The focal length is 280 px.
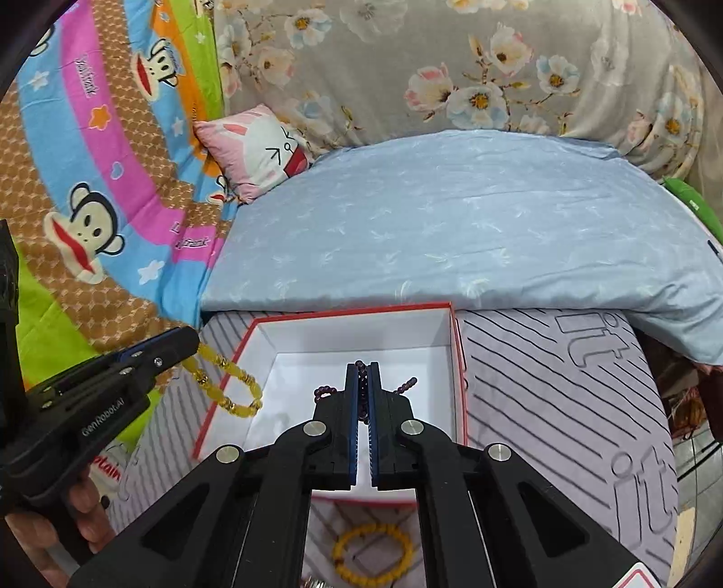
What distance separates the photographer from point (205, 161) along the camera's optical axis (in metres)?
0.71

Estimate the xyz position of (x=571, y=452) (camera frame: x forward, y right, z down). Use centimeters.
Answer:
(17.2, 18.6, 13.3)

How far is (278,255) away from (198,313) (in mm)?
182

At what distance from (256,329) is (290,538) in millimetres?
301

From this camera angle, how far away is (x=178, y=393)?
1.098 feet

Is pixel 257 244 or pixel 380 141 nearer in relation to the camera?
pixel 257 244

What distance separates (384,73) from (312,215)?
62.3 centimetres

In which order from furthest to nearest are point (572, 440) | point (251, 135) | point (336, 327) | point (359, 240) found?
point (251, 135), point (359, 240), point (336, 327), point (572, 440)

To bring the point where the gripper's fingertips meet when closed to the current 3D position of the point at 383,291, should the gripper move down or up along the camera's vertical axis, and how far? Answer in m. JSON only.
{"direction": "up", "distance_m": 0.052}

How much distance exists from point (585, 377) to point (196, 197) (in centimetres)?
89.7

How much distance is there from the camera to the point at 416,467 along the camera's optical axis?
6.7cm

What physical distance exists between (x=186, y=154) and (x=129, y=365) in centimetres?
82.6

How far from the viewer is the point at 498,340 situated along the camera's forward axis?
0.942 feet

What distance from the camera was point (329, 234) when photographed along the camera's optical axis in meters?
0.49

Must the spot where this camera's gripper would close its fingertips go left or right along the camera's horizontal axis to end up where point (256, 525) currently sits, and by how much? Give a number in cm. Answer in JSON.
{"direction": "left", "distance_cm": 2.3}

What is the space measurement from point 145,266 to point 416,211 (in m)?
0.55

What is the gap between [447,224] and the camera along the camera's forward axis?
1.426ft

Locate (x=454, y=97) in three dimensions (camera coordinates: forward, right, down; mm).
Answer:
(726, 310, -703)

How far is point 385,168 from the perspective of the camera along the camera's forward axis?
2.383 feet

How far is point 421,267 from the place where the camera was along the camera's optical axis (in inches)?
14.35

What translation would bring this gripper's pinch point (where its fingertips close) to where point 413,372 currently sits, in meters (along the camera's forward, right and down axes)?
(0.160, 0.053, 0.036)

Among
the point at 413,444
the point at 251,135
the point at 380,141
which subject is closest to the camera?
the point at 413,444

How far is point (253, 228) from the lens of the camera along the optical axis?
617 mm

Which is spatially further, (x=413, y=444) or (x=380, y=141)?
(x=380, y=141)

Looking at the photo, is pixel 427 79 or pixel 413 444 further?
pixel 427 79

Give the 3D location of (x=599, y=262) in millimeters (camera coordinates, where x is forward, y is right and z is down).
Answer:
(290, 338, -60)

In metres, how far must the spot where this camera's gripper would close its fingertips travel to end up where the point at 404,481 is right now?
0.07
